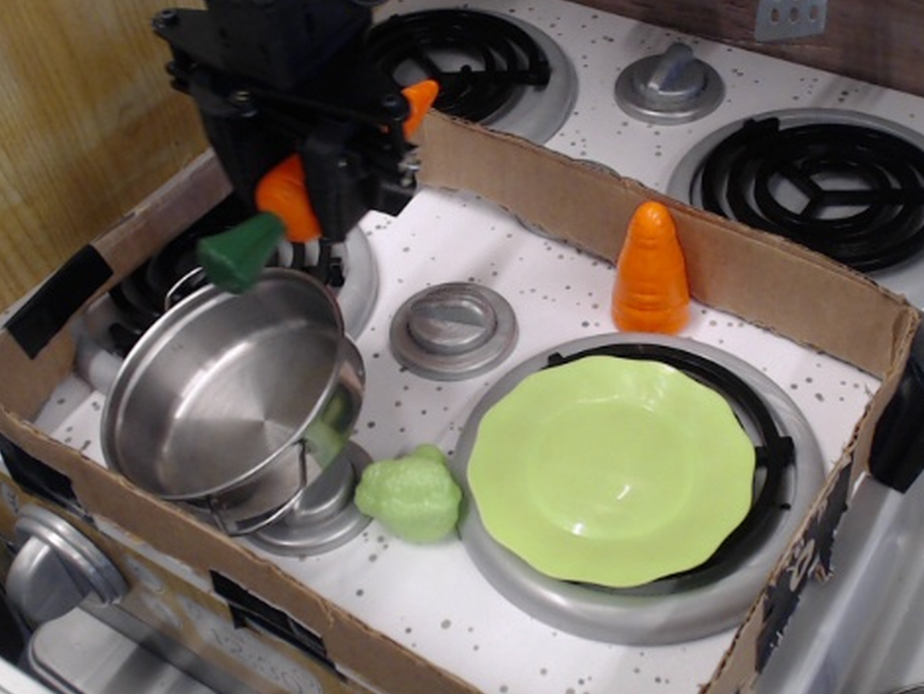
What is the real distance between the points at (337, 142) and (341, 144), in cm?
0.2
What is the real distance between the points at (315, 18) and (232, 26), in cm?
2.5
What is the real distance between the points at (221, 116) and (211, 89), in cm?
1.0
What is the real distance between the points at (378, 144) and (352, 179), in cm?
1.7
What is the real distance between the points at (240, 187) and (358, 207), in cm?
4.4
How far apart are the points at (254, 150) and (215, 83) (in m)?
0.030
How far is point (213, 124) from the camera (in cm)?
40.2
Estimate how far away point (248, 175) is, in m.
0.421
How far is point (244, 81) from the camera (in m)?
0.375
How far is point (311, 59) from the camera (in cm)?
37.4
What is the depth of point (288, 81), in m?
0.369
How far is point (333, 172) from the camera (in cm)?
38.5
